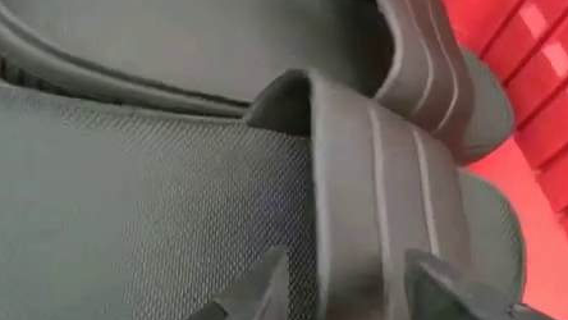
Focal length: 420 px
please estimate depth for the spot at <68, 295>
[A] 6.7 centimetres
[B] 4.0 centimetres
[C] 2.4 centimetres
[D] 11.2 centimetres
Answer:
D
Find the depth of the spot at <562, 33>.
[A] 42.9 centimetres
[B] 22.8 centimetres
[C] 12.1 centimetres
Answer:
B
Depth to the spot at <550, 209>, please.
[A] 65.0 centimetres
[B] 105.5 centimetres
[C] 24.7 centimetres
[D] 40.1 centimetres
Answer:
C
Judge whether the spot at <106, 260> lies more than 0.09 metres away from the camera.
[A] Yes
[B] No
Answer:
A
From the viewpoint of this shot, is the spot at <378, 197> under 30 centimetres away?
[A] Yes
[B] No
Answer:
A
